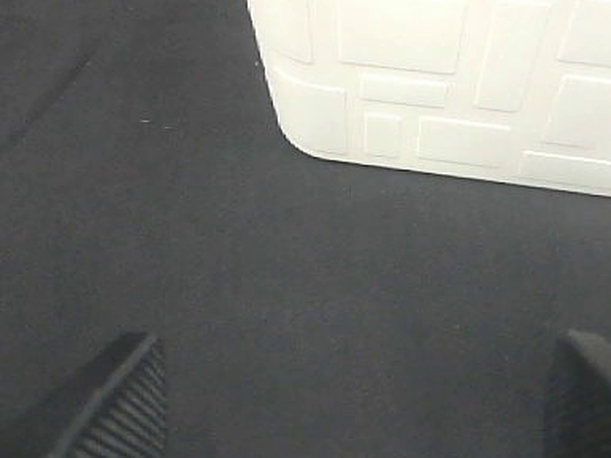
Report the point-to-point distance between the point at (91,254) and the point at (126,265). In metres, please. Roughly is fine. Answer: 0.02 m
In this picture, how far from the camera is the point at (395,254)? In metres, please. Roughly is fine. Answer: 0.36 m
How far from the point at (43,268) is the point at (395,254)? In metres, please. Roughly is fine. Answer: 0.16 m
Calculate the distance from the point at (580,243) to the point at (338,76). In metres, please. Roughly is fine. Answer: 0.14 m
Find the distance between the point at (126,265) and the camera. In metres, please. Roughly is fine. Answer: 0.37 m
